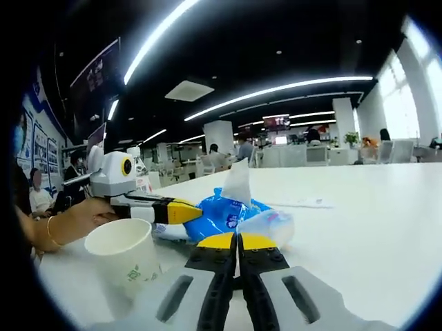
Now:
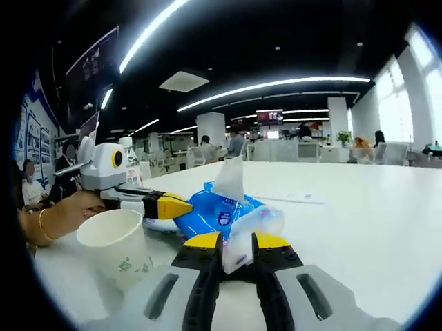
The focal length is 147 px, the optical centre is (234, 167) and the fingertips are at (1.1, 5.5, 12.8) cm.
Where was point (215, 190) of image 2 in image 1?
[224, 194]
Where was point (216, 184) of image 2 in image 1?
[224, 188]
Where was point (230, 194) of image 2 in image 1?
[237, 197]
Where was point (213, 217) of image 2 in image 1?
[222, 220]
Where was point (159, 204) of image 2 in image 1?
[169, 209]
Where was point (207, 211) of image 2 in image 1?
[216, 215]
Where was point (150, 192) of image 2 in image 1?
[160, 198]
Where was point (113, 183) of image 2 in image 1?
[123, 190]
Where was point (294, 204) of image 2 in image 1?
[304, 209]
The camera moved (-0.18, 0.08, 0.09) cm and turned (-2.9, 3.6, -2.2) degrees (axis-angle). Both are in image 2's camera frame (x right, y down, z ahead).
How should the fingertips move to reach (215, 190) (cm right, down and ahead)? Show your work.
Same point in image 1: (224, 194)
Lens distortion: small
With the camera's turn undone = (224, 194) rotated by (2.9, -3.6, 2.2) degrees = (214, 186)
Parallax in y = 186 - 190 = -4 px, too small to triangulate
Depth: about 18.8 cm
Right of the camera = (x - centre x) * depth / focal length = (215 - 234) * 18.8 / 147 = -2.4 cm
Down from the camera = (y - centre y) * depth / focal length = (190 - 167) * 18.8 / 147 = 2.9 cm
From the fingertips = (right, down, depth) - fingertips = (-2.4, 2.9, 18.8) - (1.1, 5.5, 12.8) = (-3.5, -2.6, 6.0) cm
Between the fingers? no
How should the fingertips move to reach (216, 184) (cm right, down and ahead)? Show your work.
Same point in image 1: (224, 188)
Lens distortion: small
With the camera's turn undone = (224, 188) rotated by (2.9, -3.6, 2.2) degrees = (214, 180)
Parallax in y = 180 - 184 = -4 px, too small to triangulate
Depth: about 18.9 cm
Right of the camera = (x - centre x) * depth / focal length = (216 - 234) * 18.9 / 147 = -2.3 cm
Down from the camera = (y - centre y) * depth / focal length = (184 - 167) * 18.9 / 147 = 2.2 cm
From the fingertips = (right, down, depth) - fingertips = (-2.3, 2.2, 18.9) - (1.1, 5.5, 12.8) = (-3.4, -3.3, 6.1) cm
Between the fingers? no
